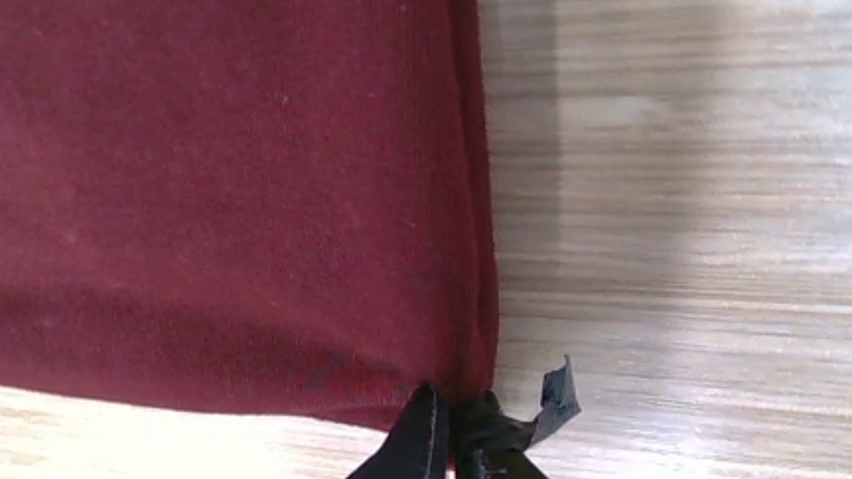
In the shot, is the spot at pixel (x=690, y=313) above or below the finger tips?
Above
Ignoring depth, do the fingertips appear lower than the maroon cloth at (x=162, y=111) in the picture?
Yes
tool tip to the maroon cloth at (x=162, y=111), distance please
Around 7.5 centimeters
